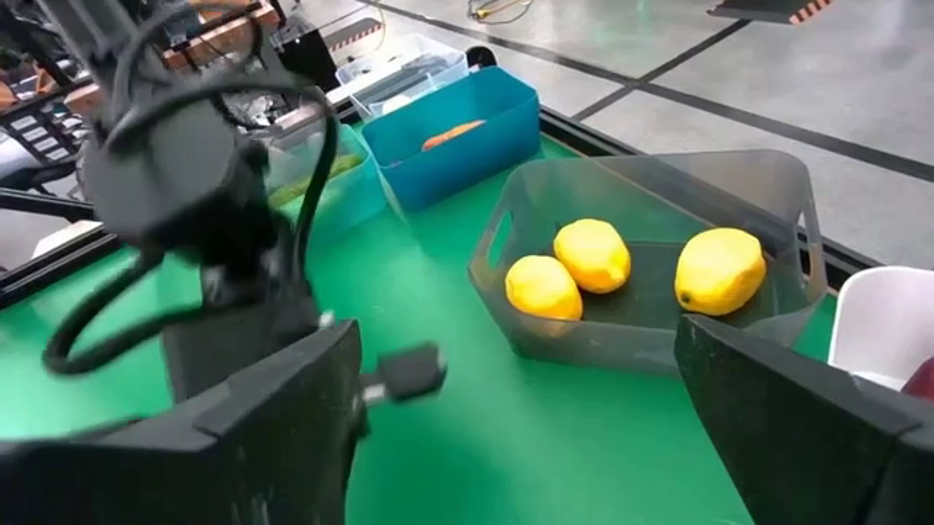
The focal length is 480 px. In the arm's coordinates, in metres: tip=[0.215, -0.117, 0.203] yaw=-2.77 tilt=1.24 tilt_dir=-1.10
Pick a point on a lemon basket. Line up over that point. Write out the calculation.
Lemon basket: pixel (641, 190)
Spot straight below the gripper: below the picture
Offset right in the picture ~ 0.092 m
Offset up in the picture ~ 0.257 m
Picture right, in the arm's axes = (cos(yaw), sin(yaw)) = (cos(-2.77), sin(-2.77)) = (-0.932, -0.363)
Picture up, in the arm's axes = (-sin(yaw), cos(yaw)) = (0.363, -0.932)
Move = offset right * picture right + offset up * picture up = 0.092 * (-0.932, -0.363) + 0.257 * (0.363, -0.932) = (0.008, -0.273) m
Target = tip + move = (0.215, -0.117) + (0.008, -0.273) = (0.223, -0.390) m
Distance to move = sqrt(0.008**2 + (-0.273)**2) = 0.273 m
Lined up before the move (within 0.02 m)? 0.273 >= 0.02, so no
